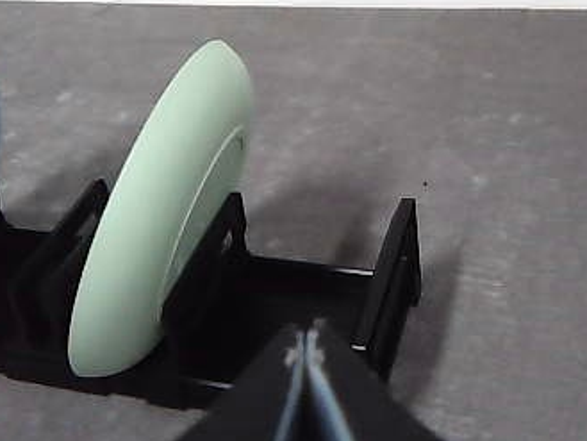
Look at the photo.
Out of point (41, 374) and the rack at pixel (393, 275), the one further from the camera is point (41, 374).
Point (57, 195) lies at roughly 65 centimeters from the camera.
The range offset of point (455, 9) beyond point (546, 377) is 34 centimeters.
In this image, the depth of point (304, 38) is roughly 79 centimeters.
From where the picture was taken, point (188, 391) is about 46 centimeters away.
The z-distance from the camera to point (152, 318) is 41 centimeters.
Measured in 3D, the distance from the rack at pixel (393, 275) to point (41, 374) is 22 centimeters.
